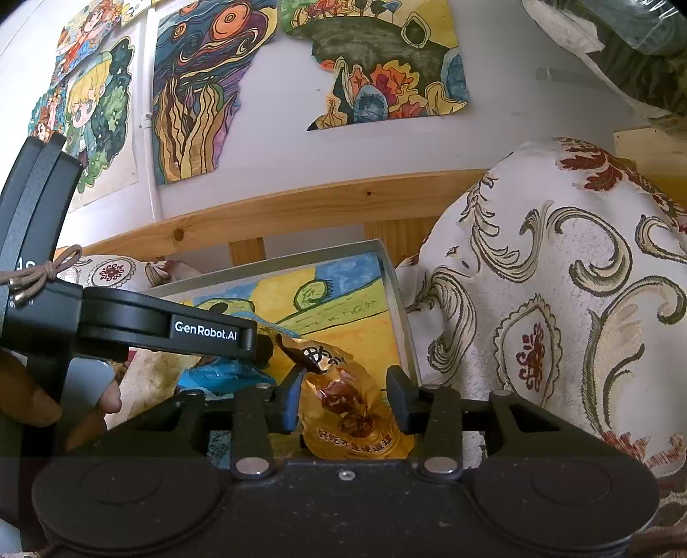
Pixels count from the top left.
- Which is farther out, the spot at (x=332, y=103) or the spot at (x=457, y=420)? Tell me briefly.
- The spot at (x=332, y=103) lies farther out.
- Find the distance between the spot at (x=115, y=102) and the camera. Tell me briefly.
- Close to 16.7 inches.
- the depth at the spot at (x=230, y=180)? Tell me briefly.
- Depth: 18.0 inches.
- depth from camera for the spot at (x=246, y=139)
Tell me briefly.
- It's roughly 17.1 inches from the lens.
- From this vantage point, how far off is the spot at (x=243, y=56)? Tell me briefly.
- Depth: 15.2 inches.
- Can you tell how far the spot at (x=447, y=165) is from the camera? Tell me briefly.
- Around 16.2 inches.
